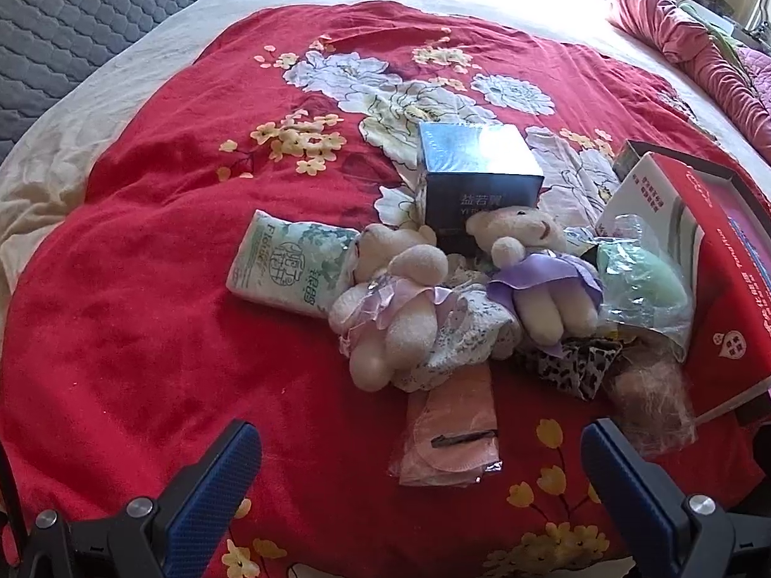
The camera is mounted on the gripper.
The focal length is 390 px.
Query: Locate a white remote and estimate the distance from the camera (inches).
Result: I can't spot any white remote.
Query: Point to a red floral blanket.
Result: (162, 261)
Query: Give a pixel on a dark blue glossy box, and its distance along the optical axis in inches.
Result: (479, 179), 8.9 in
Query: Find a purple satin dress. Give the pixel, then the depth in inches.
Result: (545, 274), 7.1 in
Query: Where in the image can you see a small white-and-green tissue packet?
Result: (283, 264)
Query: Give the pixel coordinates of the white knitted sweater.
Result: I don't see any white knitted sweater in this image.
